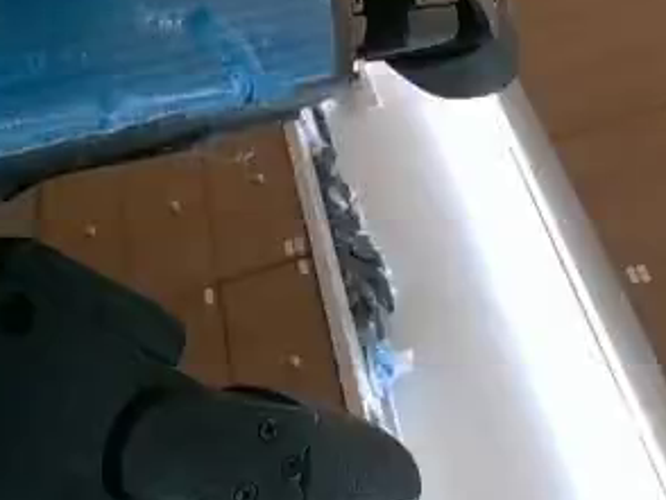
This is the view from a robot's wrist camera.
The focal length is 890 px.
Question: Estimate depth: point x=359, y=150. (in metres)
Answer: about 2.84 m

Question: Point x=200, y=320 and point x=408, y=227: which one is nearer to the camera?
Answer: point x=200, y=320

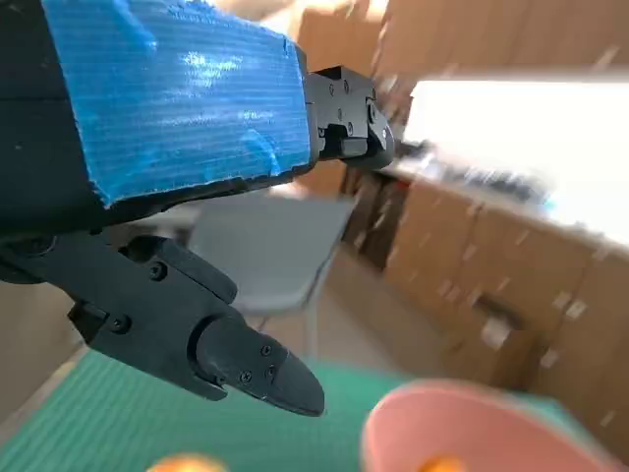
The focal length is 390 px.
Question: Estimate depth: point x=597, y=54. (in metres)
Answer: about 1.63 m

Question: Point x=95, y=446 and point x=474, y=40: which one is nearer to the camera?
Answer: point x=95, y=446

